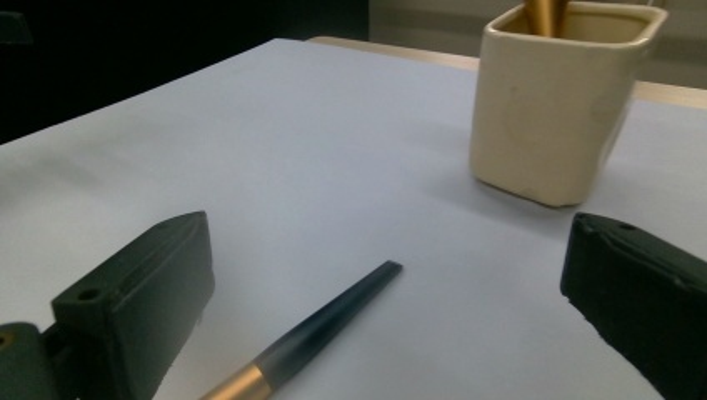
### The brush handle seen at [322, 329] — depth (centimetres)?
about 18.2 cm

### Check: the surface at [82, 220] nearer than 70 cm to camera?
yes

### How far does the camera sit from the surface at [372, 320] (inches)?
about 7.6 in

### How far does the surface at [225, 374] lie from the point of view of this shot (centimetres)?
about 18.0 cm

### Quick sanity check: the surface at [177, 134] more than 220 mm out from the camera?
yes

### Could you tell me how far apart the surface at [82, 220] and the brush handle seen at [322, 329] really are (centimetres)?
about 23.2 cm

